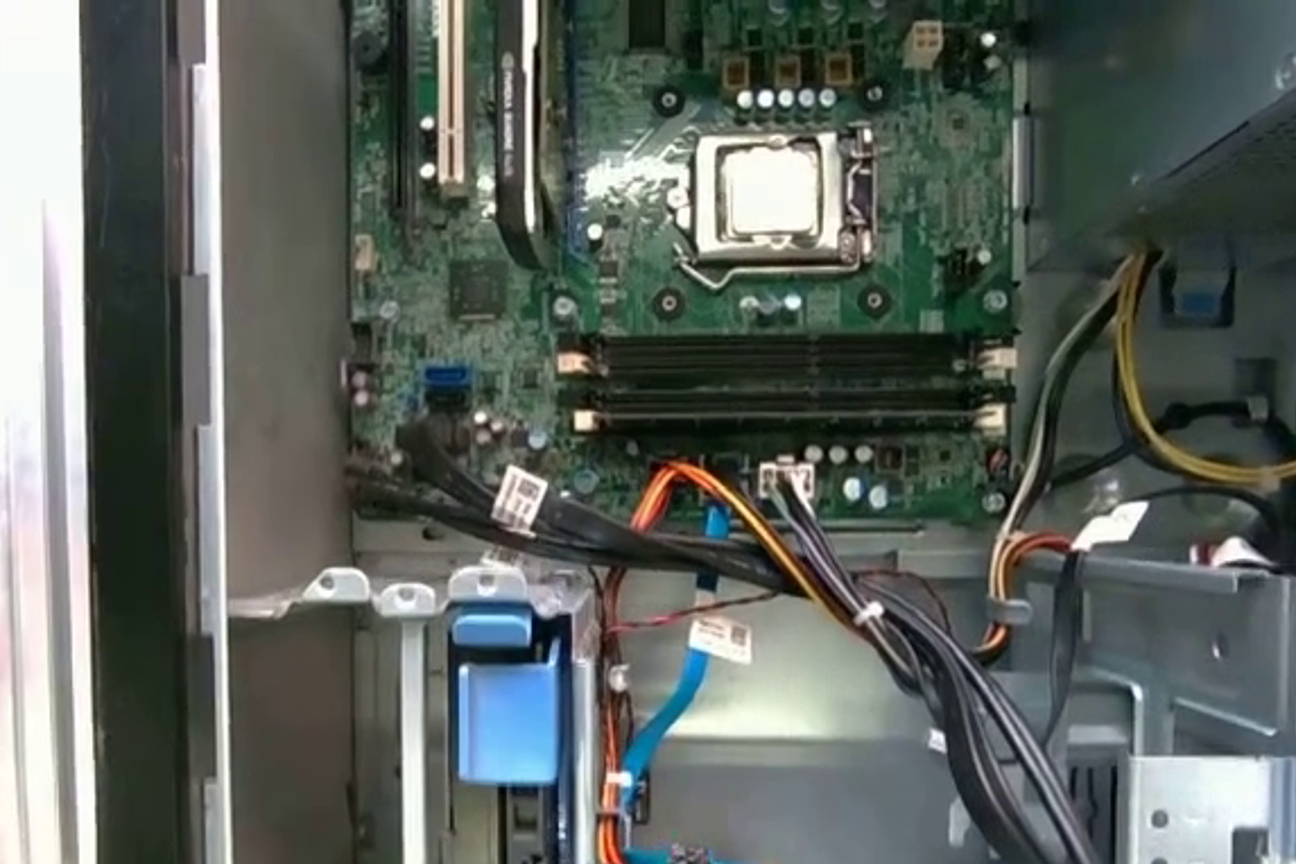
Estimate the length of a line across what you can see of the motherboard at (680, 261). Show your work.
Physical size: about 24.1 cm
Edges: (353, 261), (1014, 261)
Apparent size = 1014 - 353 = 661 px
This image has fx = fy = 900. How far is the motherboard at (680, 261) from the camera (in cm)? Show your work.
Distance = focal length * physical size / apparent size = 900 * 24.1 / 661 = 32.8 cm
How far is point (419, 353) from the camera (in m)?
0.336
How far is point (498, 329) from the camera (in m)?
0.335
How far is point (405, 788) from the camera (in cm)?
20.2
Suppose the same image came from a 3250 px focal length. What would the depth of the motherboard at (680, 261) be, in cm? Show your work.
Distance = focal length * physical size / apparent size = 3250 * 24.1 / 661 = 118.5 cm
